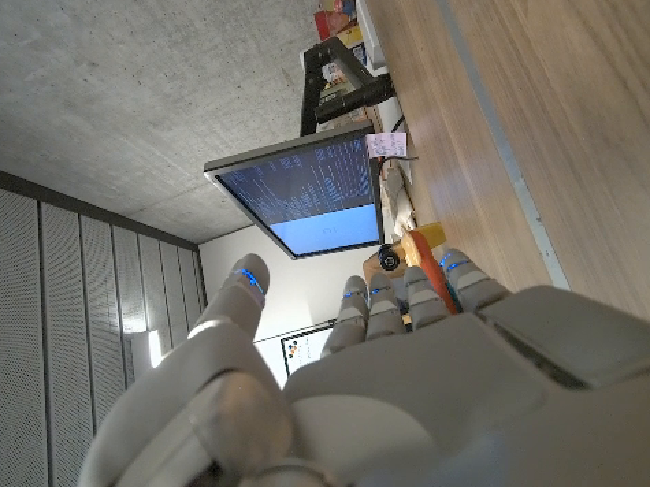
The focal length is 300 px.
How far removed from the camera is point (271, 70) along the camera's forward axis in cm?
121.0

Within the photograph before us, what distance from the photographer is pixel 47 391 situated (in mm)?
1165

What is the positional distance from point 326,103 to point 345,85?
1.009 ft

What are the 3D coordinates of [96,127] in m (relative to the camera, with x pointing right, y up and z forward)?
(-0.933, 0.431, 1.209)

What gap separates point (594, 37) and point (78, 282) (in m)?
1.90

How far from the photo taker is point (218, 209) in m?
2.13

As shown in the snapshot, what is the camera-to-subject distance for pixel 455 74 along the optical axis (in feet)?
1.04

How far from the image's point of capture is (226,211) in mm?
2178

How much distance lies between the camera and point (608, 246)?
0.18m

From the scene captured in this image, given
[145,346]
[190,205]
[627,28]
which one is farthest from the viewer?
[190,205]

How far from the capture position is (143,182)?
5.278ft

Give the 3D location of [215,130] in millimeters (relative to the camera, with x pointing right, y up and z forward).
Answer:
(-516, 482, 1418)

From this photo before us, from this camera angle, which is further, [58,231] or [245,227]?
[245,227]

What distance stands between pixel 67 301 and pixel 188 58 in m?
1.16

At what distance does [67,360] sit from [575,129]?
70.27 inches

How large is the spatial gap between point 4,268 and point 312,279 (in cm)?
167.4

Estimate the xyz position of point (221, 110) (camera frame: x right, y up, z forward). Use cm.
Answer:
(-45.5, 52.9, 132.1)

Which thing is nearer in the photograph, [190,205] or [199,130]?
[199,130]

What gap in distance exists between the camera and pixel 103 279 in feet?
5.20

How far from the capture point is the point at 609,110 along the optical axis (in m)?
0.16

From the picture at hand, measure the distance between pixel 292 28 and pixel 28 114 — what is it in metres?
1.00

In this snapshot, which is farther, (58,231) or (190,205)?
(190,205)

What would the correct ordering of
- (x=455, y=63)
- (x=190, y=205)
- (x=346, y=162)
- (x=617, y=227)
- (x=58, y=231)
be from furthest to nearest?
1. (x=190, y=205)
2. (x=58, y=231)
3. (x=346, y=162)
4. (x=455, y=63)
5. (x=617, y=227)
